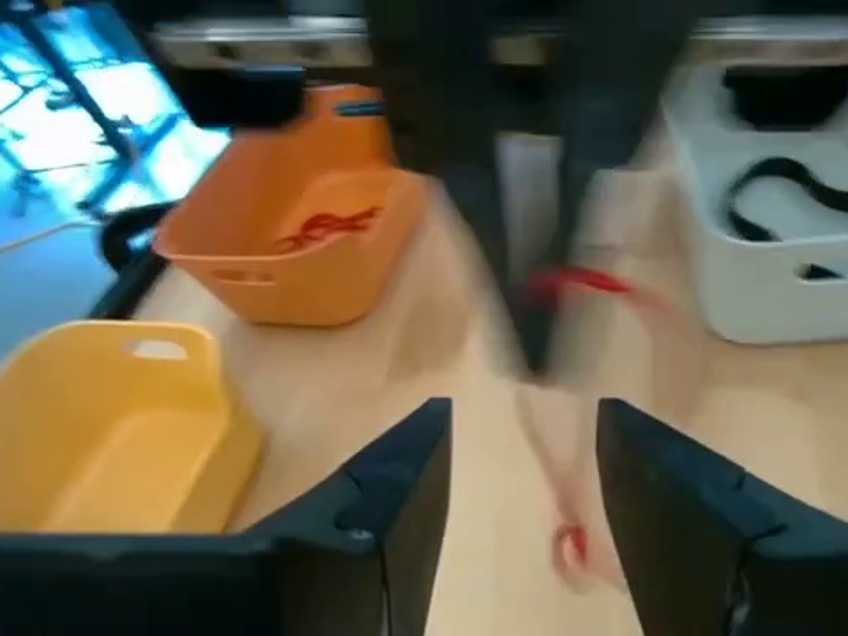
Tapping the yellow basket at (101,440) on its right edge sends it which way, toward the centre or away from the centre of the image?
away from the centre
To slide the yellow basket at (101,440) toward the centre of the photo, which side of it should you push on, right or left?
left
